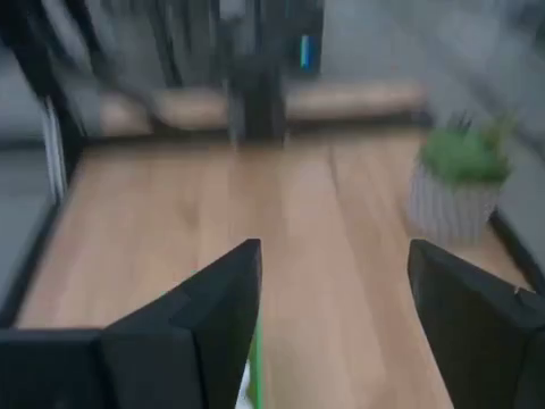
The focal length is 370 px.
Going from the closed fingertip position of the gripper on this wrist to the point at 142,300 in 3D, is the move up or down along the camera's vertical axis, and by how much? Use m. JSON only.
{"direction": "down", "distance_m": 0.112}

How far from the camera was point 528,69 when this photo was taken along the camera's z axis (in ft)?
8.939

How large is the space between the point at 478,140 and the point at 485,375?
0.498 metres

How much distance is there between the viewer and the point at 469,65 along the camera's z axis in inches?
109.33

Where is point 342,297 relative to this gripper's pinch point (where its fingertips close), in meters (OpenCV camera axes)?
(0.079, 0.110, 0.401)

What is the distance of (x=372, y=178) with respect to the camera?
0.667 metres

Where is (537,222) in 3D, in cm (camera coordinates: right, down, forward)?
(130.5, 8.6, 171.1)

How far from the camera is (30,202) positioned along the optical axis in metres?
0.646

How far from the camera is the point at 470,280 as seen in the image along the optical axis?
2.93 inches

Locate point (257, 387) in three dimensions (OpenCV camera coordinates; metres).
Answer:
(-0.015, 0.191, 0.386)

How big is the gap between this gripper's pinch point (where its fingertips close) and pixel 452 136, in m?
0.465

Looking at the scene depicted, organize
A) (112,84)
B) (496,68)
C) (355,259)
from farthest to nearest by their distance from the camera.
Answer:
(496,68) > (112,84) > (355,259)

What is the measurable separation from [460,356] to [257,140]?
0.697m

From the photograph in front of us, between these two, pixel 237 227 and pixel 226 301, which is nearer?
pixel 226 301

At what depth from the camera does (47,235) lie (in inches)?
23.64

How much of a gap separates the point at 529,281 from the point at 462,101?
2.285 m

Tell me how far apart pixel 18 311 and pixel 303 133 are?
55.6 centimetres

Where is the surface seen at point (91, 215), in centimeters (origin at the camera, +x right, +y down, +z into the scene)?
(-29.6, 1.8, 62.7)

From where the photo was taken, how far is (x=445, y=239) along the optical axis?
1.838 ft

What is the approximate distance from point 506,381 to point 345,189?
23.76 inches

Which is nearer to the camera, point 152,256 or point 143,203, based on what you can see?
point 152,256

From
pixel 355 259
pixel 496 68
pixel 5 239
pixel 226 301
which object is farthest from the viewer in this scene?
pixel 496 68

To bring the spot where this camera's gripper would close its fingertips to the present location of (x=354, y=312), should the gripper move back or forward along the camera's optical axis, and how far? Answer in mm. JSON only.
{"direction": "forward", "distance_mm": 383}

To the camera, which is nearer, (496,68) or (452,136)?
(452,136)

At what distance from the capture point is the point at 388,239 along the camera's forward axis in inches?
22.61

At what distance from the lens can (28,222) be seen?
0.617m

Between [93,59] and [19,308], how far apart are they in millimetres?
415
